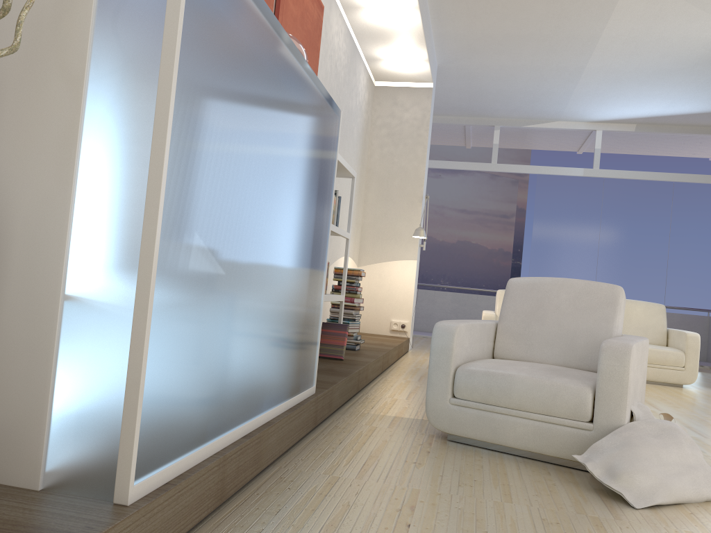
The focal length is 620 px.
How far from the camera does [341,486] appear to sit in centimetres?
216

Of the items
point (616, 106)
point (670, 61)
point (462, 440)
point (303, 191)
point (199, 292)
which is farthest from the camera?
point (616, 106)

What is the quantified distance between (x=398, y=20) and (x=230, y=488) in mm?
4975

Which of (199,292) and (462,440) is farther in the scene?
(462,440)

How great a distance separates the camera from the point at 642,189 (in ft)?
30.7

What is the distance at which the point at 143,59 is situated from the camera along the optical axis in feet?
4.68

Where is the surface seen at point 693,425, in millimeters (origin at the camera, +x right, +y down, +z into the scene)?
(2226, 1050, 4058)

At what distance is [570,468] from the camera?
8.79 ft

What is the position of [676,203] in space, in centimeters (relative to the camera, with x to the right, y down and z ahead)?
(483, -95, 926)

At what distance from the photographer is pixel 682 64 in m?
7.03

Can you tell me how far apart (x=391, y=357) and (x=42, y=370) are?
447 cm

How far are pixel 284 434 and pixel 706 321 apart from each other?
8621 millimetres

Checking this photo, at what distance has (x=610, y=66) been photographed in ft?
23.9

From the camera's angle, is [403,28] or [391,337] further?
[391,337]

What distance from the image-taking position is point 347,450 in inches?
104

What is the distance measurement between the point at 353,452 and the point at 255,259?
104 centimetres

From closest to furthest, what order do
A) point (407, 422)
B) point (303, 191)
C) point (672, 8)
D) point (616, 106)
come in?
point (303, 191)
point (407, 422)
point (672, 8)
point (616, 106)

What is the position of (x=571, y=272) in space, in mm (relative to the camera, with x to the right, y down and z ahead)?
(3334, 91, 9493)

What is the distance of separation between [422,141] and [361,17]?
1.95 meters

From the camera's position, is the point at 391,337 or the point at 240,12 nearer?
the point at 240,12

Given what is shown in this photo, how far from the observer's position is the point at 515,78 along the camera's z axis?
7.97 metres

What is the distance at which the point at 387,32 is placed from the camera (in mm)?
6083

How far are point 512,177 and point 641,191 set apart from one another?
7.84 m
